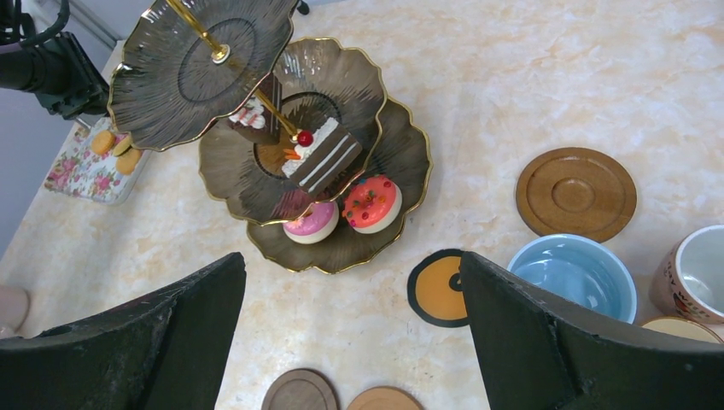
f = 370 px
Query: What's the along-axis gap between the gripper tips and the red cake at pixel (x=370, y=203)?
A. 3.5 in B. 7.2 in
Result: B
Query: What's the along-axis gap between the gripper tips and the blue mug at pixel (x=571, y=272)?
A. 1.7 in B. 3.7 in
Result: B
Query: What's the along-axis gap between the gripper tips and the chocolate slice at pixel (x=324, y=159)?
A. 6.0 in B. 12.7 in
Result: A
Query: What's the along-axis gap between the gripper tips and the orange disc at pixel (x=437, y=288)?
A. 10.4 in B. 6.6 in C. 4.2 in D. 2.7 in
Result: C
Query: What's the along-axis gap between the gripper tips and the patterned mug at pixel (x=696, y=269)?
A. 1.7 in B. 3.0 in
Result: B
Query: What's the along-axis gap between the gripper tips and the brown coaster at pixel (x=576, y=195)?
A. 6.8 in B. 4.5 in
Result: A
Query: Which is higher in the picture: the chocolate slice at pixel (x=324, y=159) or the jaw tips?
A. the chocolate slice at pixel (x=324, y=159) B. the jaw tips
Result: A
